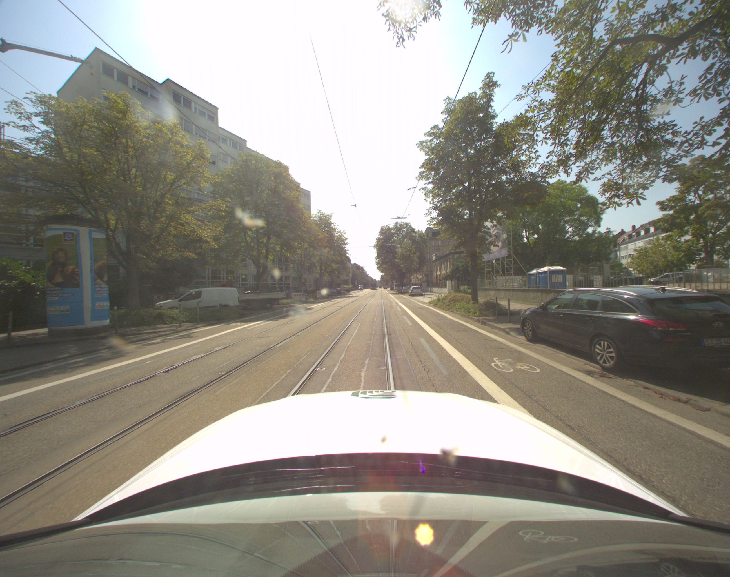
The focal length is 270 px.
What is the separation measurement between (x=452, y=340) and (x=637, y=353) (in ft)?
12.7

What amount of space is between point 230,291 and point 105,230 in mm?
7563

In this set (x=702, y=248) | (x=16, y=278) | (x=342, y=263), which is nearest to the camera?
(x=16, y=278)

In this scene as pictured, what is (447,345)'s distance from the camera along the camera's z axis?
707 centimetres

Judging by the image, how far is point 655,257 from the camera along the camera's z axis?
52.7m

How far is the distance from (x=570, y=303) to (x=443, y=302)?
13.0m

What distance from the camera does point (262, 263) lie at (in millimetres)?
26759

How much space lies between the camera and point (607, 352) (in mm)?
4924

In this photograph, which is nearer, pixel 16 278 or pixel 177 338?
pixel 177 338

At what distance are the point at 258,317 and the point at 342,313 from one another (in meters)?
4.85

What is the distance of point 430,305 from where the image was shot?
21.6 metres

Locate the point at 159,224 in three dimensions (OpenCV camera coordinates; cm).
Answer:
(-1191, -348, 1547)

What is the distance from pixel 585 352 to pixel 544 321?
1315mm

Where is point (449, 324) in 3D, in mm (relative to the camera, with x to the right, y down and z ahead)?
(3068, 1422, 10500)

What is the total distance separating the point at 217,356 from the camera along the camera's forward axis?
6695 millimetres

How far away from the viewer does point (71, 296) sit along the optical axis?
9.49 metres

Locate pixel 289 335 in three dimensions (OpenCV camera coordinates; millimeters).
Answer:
(-2724, 1620, 9241)

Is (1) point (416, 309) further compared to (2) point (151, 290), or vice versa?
(2) point (151, 290)

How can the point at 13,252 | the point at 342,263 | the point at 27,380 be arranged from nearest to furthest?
the point at 27,380 → the point at 13,252 → the point at 342,263

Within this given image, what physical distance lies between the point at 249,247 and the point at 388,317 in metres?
15.8

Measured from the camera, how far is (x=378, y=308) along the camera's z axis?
59.6 feet

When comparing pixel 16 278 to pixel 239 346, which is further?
pixel 16 278

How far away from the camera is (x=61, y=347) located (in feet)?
28.4
